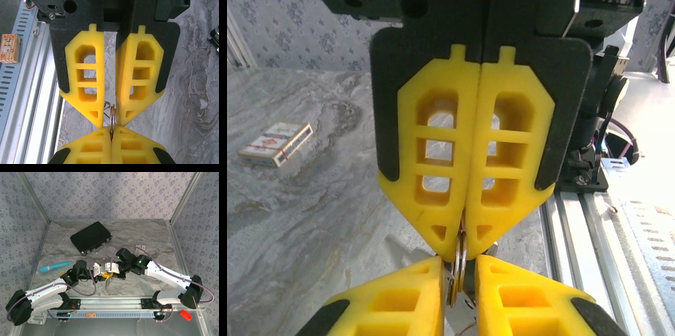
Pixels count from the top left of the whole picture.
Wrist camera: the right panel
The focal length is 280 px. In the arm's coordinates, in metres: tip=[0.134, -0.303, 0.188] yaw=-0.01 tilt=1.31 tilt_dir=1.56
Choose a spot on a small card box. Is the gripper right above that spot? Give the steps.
Small card box: pixel (274, 143)
Where the gripper would land: (458, 271)
Error right in the image ≈ -0.265 m
Error up in the image ≈ 0.273 m
Image right, in the arm's axes = (cos(yaw), sin(yaw)) = (cos(-0.01), sin(-0.01)) = (1.000, -0.010)
Image up, in the arm's axes = (-sin(yaw), cos(yaw)) = (0.010, 1.000)
Move = error right * image right + error up * image up = -0.265 * (1.000, -0.010) + 0.273 * (0.010, 1.000) = (-0.262, 0.276) m
Target = tip + move = (0.134, -0.303) + (-0.262, 0.276) = (-0.128, -0.027) m
Distance to move = sqrt((-0.262)^2 + 0.276^2) = 0.381 m
Lined up (within 0.02 m)? 0.381 >= 0.02, so no
